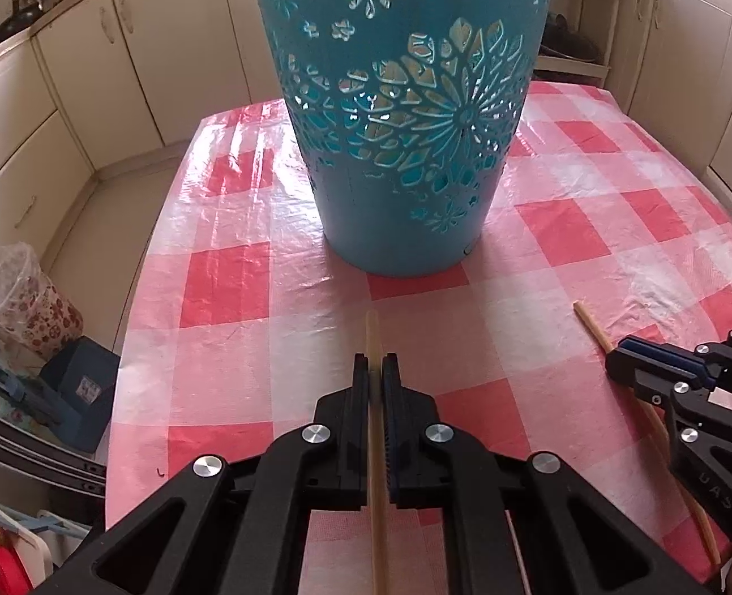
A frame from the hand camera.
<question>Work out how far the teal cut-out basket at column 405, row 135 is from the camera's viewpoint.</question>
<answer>11.0 cm</answer>
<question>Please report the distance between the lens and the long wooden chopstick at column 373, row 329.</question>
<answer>16.1 cm</answer>
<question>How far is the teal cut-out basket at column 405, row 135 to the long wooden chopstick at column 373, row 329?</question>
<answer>8.8 cm</answer>
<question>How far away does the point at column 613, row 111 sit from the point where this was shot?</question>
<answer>30.1 cm</answer>
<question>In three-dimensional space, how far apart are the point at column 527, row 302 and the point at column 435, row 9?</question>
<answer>15.0 cm</answer>
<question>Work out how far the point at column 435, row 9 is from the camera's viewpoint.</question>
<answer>7.0 cm</answer>
